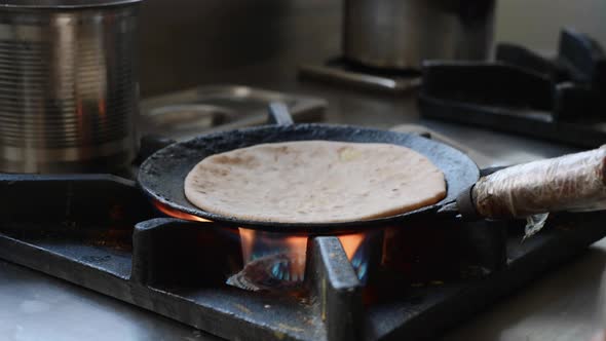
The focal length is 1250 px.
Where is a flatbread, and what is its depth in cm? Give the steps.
Position in the image: (314, 182)
Opposite edges: (185, 184), (444, 180)
Size in the image = sqrt((444 - 185)**2 + (184 - 180)**2) = 259 px
Physical size ~ 19.7 cm
Depth = focal length * physical size / size in the image = 1250 * 19.7 / 259 = 95.1 cm
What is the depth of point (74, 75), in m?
0.968
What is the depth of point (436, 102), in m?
1.240
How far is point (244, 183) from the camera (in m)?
0.956
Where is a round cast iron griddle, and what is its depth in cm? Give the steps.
Position in the image: (193, 151)
Opposite edges: (141, 173), (477, 166)
Size in the image = sqrt((477 - 141)**2 + (173 - 166)**2) = 336 px
Physical size ~ 26.4 cm
Depth = focal length * physical size / size in the image = 1250 * 26.4 / 336 = 98.2 cm
